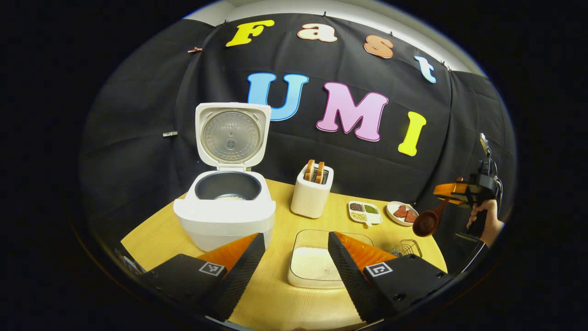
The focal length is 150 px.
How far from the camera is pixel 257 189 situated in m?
0.430

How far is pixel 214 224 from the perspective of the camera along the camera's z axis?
22.5cm

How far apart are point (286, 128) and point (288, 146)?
11.3 centimetres

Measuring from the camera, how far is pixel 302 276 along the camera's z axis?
0.907 ft

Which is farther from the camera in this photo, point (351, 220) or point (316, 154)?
point (316, 154)

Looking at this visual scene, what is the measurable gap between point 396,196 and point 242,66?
129.0 centimetres

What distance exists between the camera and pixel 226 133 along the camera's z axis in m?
0.423

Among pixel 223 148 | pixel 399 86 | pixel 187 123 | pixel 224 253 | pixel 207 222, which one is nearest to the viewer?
pixel 224 253

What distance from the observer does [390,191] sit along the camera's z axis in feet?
2.479

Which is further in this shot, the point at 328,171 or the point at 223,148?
the point at 328,171

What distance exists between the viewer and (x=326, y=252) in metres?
0.362

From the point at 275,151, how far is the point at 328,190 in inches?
16.21

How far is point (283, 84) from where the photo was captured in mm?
640

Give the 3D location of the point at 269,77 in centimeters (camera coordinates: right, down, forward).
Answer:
(-12.7, -54.3, 62.6)

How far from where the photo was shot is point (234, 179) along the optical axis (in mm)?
481

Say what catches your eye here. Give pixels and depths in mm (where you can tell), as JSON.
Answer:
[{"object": "wooden table", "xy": [275, 298]}, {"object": "small wire basket", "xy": [407, 248]}, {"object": "white rice cooker", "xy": [225, 215], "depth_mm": 239}, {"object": "white holder", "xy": [313, 195], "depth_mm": 489}, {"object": "wooden spoon", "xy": [427, 223]}]

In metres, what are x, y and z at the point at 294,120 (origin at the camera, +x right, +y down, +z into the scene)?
(0.003, -0.276, 0.711)

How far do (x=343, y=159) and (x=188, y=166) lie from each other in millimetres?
978
